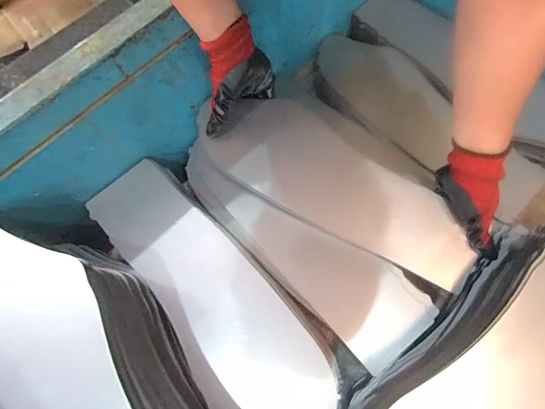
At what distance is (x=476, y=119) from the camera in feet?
1.118

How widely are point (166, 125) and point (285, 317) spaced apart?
12.91 inches

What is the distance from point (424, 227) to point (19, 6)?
195.0cm

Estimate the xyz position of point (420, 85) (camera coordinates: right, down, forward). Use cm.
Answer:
(26.3, -20.9, 58.8)

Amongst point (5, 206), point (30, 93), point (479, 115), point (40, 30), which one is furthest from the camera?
point (40, 30)

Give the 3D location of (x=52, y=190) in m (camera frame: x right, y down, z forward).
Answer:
(-0.282, -0.018, 0.480)

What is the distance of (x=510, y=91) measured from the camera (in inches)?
12.40

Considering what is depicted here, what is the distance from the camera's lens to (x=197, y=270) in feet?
1.571

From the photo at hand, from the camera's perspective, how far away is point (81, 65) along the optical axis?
1.300ft

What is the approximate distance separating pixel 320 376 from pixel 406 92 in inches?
19.04

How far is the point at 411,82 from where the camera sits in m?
0.597

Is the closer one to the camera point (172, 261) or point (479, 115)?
point (479, 115)

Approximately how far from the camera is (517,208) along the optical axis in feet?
1.685

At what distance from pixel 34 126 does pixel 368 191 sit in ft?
1.339

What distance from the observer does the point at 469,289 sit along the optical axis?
44.9 cm

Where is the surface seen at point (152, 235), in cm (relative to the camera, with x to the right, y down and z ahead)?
(-16.5, 4.4, 50.0)

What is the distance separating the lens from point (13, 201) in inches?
17.74

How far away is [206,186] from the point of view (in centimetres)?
55.3

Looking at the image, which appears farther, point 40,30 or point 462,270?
point 40,30

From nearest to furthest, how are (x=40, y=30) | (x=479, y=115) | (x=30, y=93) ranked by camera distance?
(x=479, y=115), (x=30, y=93), (x=40, y=30)

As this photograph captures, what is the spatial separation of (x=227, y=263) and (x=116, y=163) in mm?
216

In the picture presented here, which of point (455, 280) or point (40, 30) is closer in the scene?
point (455, 280)
